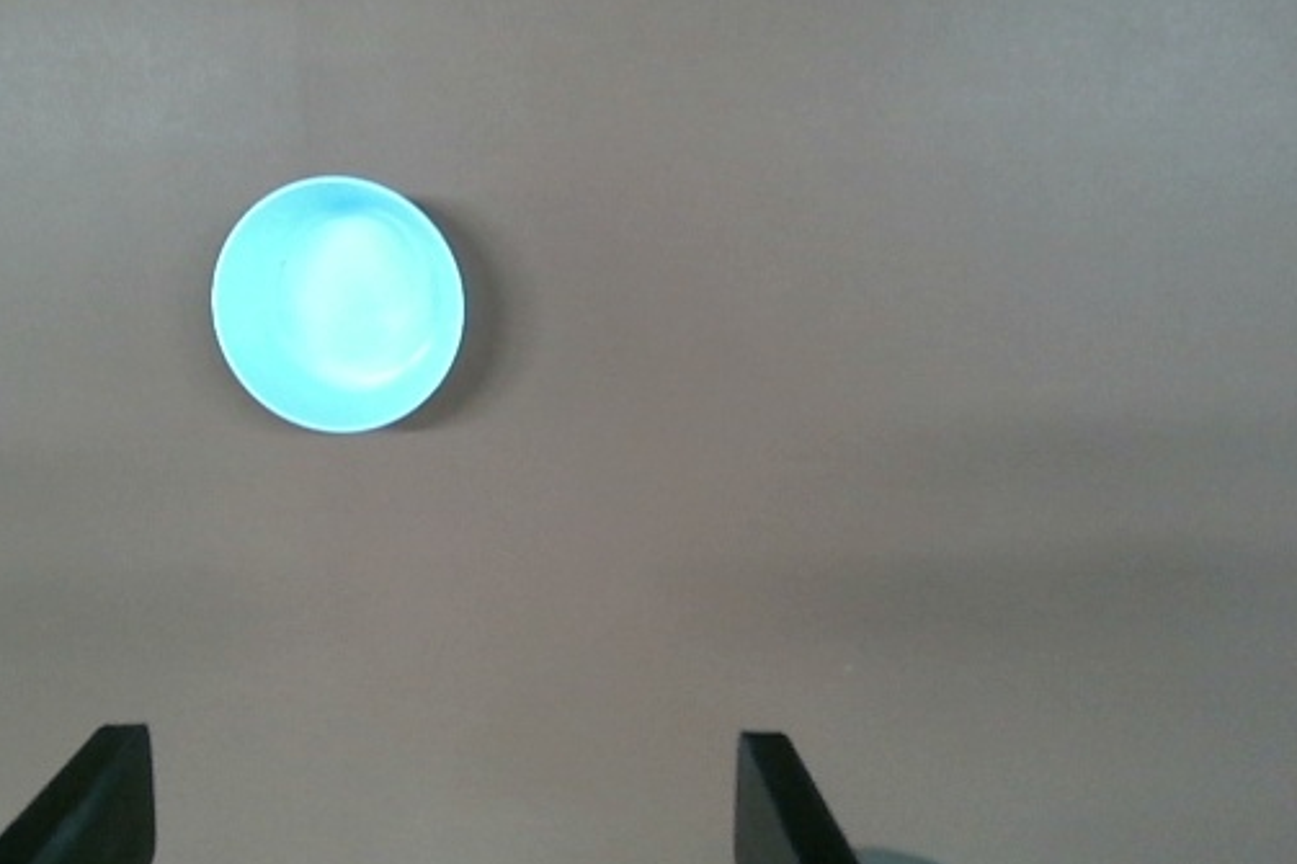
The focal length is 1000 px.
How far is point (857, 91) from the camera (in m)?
0.48
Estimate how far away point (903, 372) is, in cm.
49.5
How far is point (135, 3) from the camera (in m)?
0.50
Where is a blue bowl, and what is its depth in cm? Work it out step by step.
Pixel: (339, 308)
Edge pixels: (247, 214), (429, 396)
Size in the image = √((429 − 247)² + (396 − 214)²) = 257 px
Real size ≈ 12.3 cm
Depth = focal length × real size / size in the image = 1000 × 12.3 / 257 = 47.9 cm
